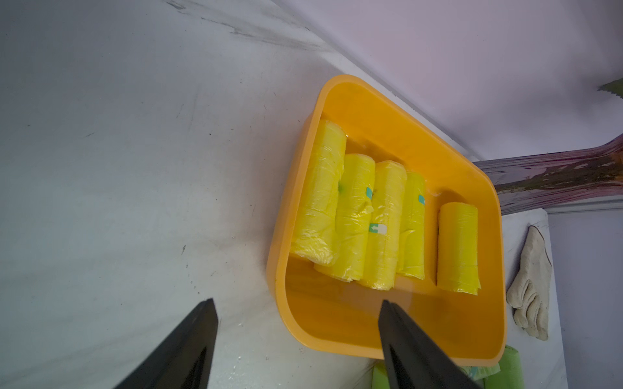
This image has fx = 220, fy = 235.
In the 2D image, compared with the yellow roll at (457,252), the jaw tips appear lower.
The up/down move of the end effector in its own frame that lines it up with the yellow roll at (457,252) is 13.4 cm down.
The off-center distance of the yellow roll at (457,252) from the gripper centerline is 22.5 cm to the right.
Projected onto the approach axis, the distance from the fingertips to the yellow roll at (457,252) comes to 19.0 cm.
